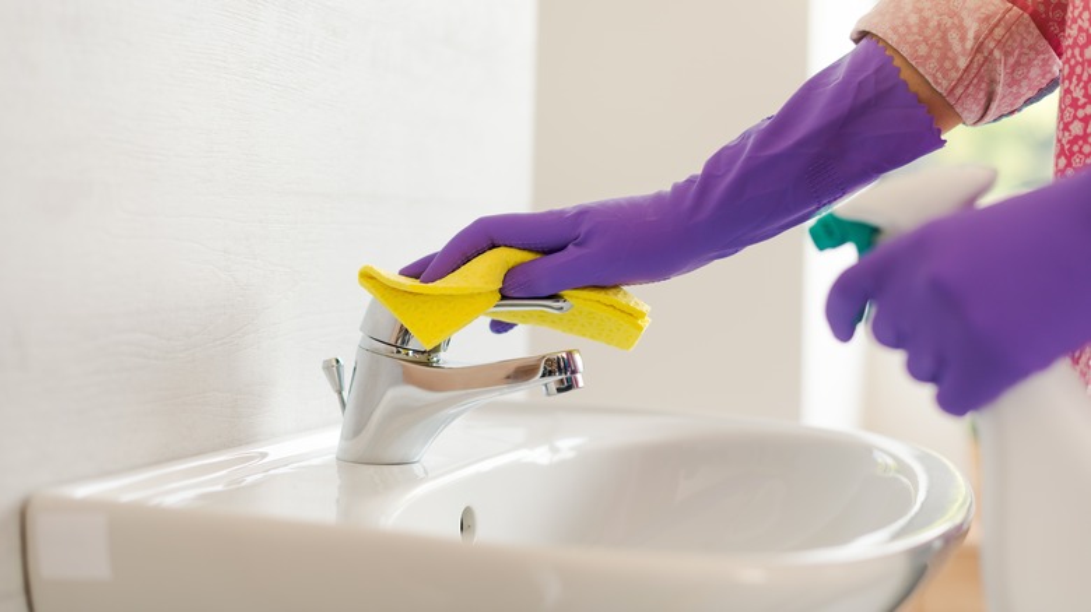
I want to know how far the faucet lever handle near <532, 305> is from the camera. 104.1 centimetres.
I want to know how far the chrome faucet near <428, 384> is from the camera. 103.3 centimetres.
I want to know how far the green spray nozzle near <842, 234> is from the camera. 103.5 centimetres.
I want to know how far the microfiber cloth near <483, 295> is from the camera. 101.8 centimetres.
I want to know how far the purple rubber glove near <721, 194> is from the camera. 105.8 centimetres.
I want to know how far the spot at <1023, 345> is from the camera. 75.0 centimetres.
